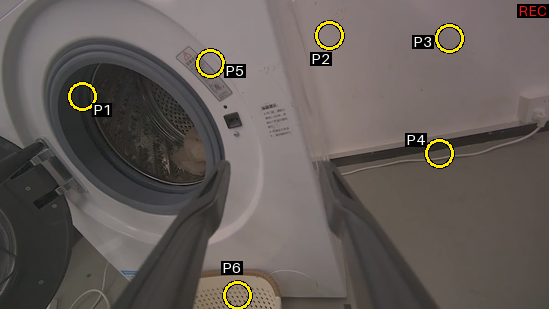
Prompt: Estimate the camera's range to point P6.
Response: 52.4 centimeters

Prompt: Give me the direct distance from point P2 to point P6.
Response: 77.1 centimeters

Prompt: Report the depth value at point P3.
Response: 65.6 centimeters

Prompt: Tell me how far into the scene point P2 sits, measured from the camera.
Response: 69.9 centimeters

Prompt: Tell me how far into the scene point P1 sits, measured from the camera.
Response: 41.3 centimeters

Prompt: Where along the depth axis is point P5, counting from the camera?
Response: 28.9 centimeters

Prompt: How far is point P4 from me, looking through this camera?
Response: 81.5 centimeters

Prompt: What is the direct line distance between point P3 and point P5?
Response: 74.1 centimeters

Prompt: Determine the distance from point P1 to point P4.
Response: 105.4 centimeters

